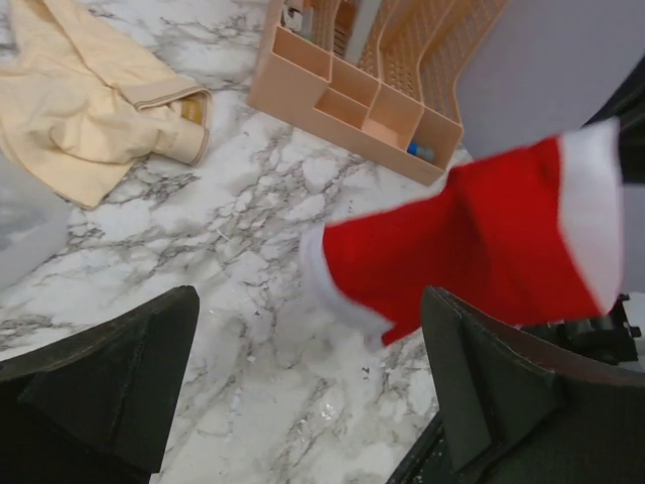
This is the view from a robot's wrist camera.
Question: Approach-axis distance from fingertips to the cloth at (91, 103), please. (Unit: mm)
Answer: 303 millimeters

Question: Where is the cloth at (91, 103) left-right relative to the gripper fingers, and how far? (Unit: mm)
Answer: Left by 243 millimeters

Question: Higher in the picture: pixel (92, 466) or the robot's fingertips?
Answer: The robot's fingertips

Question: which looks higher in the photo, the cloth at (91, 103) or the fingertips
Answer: The cloth at (91, 103)

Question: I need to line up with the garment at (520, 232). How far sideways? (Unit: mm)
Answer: Right by 103 millimeters

